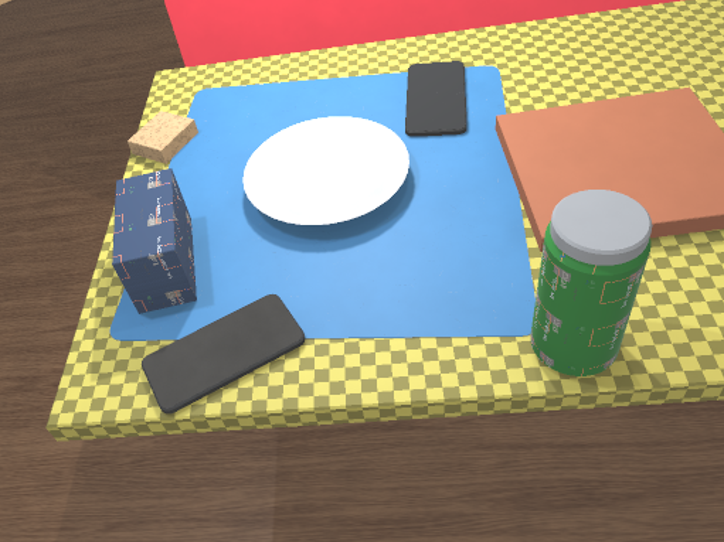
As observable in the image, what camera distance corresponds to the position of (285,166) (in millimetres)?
806

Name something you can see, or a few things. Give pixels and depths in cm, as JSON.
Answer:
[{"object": "jar", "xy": [588, 280], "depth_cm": 49.3}, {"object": "phone", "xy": [221, 353], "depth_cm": 62.7}, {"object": "box", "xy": [635, 162], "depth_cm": 72.7}]

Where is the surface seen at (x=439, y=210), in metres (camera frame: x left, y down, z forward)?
(-0.083, -0.066, 0.738)

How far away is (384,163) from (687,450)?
84.0 cm

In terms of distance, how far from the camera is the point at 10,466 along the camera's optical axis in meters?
1.34

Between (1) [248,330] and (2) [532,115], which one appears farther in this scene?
(2) [532,115]

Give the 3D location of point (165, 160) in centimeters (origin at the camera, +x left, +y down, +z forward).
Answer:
(24.9, -14.0, 83.9)

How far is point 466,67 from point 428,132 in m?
0.15

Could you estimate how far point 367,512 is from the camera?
121.5 cm

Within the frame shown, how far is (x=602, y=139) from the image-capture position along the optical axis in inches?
29.78

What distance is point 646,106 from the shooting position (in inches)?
30.94

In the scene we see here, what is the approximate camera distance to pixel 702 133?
746 mm

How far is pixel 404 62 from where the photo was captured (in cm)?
94.1

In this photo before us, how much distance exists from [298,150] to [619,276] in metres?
0.45

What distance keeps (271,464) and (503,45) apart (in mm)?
847

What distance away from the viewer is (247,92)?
0.93 meters
